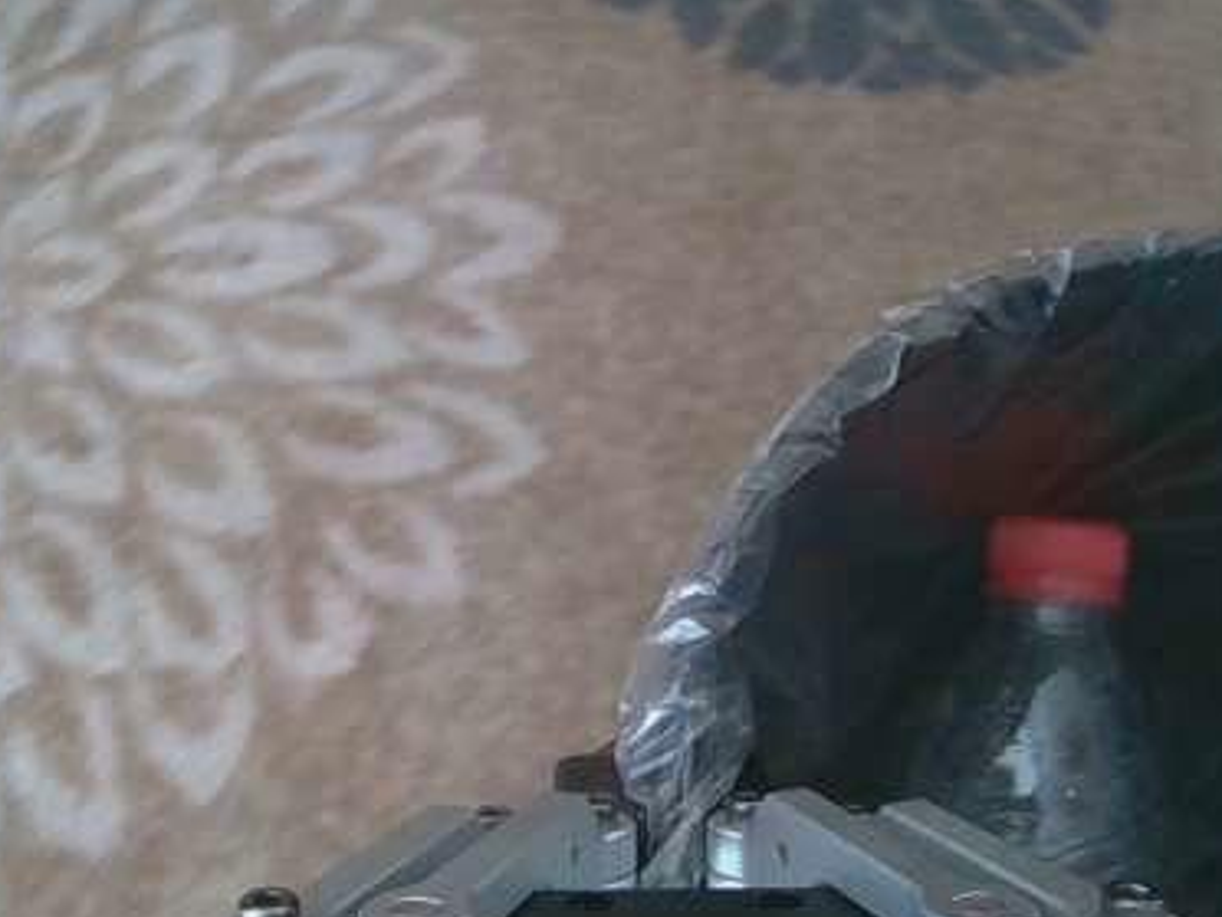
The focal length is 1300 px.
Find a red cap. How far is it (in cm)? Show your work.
Position in the image: (1039, 560)
Opposite edges: (987, 558), (1128, 564)
Span in pixels = √((1128 - 987)² + (564 - 558)²) = 141 px
True span ≈ 2.6 cm
Depth = focal length · true span / span in pixels = 1300 · 2.6 / 141 = 24.0 cm
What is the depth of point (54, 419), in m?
0.461
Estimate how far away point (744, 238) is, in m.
0.532
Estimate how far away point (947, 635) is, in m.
0.255
